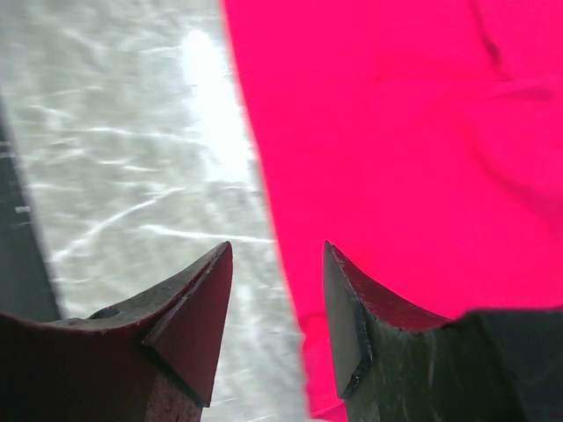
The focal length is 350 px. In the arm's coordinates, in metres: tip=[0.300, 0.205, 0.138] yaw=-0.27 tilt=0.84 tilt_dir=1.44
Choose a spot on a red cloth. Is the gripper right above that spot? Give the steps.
Red cloth: at (407, 116)
Going straight down, the gripper lands at: (306, 226)
Gap right in the picture ≈ 0.074 m
Gap up in the picture ≈ 0.082 m
Picture right, in the arm's axes = (cos(yaw), sin(yaw)) = (cos(-0.27), sin(-0.27)) = (0.964, -0.267)
Picture up, in the arm's axes = (-sin(yaw), cos(yaw)) = (0.267, 0.964)
Move = gap right · picture right + gap up · picture up = 0.074 · (0.964, -0.267) + 0.082 · (0.267, 0.964) = (0.093, 0.059) m
Goal = tip + move = (0.300, 0.205) + (0.093, 0.059) = (0.393, 0.264) m
Length of the move = √(0.093² + 0.059²) = 0.110 m
Lined up (within 0.02 m)? 0.110 ≥ 0.02, so no
